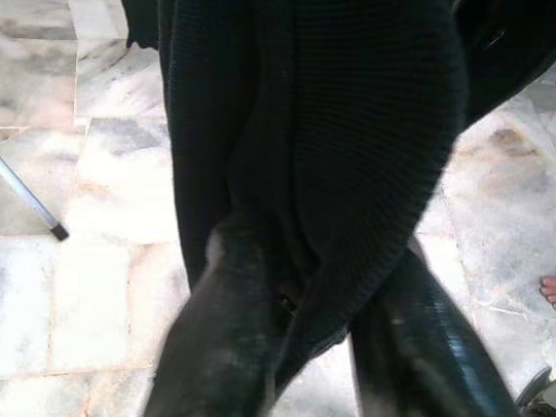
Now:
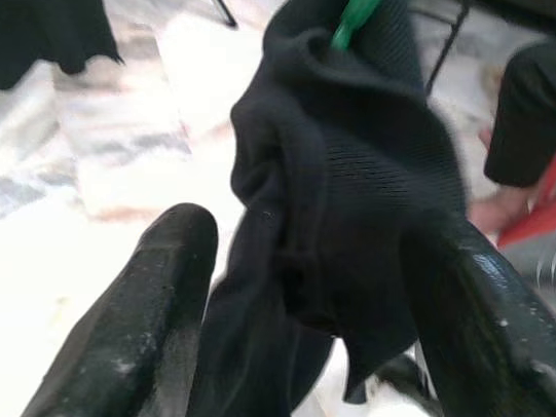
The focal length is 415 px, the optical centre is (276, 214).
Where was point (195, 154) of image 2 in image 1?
hidden
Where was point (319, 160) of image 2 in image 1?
moved
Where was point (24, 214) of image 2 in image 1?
[138, 157]
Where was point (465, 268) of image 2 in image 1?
on the gripper
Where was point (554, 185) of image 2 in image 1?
out of view
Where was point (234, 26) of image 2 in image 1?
hidden
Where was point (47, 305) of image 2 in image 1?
[134, 247]
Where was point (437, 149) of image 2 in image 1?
on the gripper
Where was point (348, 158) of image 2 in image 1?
moved
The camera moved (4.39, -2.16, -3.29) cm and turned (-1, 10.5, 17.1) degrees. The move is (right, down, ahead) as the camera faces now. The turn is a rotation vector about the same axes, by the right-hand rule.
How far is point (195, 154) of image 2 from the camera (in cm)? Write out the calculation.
Match in image 1: hidden, so can't triangulate
Depth ~ 100.1 cm
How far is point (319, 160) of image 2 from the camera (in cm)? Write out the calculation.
Match in image 1: it moved, so can't triangulate
Depth ~ 10.6 cm
